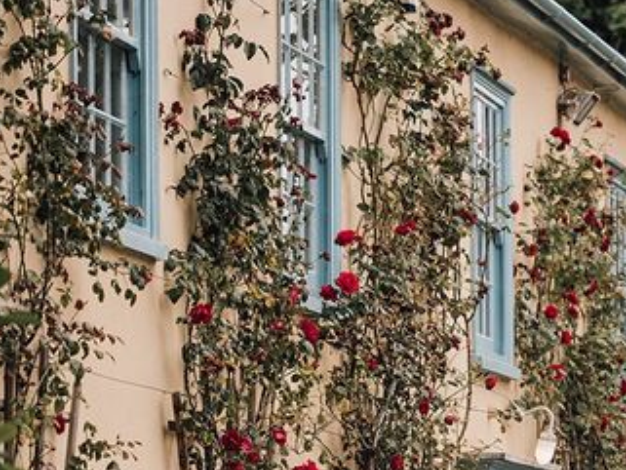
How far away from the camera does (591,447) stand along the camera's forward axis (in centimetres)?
1898

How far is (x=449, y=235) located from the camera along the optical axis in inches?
604

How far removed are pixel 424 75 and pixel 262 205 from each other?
2988 millimetres

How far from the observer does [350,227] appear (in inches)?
583

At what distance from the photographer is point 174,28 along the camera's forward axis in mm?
12355

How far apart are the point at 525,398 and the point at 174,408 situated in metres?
6.12

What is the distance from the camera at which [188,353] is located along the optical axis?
12.1m

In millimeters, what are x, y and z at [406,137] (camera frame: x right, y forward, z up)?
(553, 15153, 576)

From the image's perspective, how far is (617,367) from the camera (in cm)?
1911

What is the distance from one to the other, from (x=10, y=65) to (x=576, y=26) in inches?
361

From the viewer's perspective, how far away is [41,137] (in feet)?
33.8

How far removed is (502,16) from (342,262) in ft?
13.7

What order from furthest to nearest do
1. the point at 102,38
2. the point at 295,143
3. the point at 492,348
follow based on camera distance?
the point at 492,348, the point at 295,143, the point at 102,38

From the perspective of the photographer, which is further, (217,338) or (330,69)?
(330,69)

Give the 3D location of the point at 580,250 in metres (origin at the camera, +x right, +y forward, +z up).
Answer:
(1.96, 18.77, -0.11)

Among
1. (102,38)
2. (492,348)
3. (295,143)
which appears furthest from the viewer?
(492,348)

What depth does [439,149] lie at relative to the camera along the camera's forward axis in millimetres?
15773

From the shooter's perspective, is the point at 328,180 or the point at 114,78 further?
the point at 328,180

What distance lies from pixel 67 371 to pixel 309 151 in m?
3.89

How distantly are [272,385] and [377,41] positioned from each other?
3.27 meters

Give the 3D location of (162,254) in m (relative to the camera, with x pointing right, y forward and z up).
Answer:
(-0.69, 11.84, -0.09)

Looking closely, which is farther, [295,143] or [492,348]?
[492,348]

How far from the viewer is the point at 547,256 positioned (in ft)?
60.0
